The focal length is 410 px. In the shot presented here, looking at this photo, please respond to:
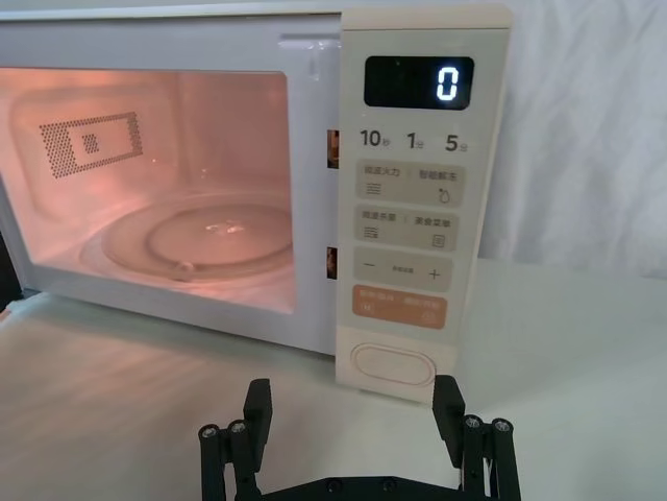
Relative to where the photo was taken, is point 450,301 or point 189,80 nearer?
point 450,301

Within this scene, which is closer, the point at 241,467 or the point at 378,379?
the point at 241,467

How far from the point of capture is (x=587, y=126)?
0.506 metres

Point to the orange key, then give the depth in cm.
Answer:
(401,307), 25.5 cm

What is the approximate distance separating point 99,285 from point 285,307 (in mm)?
186

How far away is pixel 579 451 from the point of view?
26.6 centimetres

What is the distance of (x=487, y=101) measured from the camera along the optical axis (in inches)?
7.70

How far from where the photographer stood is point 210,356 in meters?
0.342

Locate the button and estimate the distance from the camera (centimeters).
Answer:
[393, 363], 27.6 centimeters

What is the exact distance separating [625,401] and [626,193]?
0.330m

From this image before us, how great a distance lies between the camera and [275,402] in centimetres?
29.9

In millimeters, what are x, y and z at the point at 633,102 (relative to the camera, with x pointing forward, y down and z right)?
(484, -179, 358)

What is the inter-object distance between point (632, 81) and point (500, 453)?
1.714 ft

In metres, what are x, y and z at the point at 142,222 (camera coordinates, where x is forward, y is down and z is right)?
(0.477, -0.035, -0.222)

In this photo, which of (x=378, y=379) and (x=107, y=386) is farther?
(x=107, y=386)

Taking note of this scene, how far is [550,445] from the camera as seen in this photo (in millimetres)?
270

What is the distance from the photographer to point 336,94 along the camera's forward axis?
0.219 m

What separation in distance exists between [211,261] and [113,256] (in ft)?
0.331

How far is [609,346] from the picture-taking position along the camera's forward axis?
36.4cm
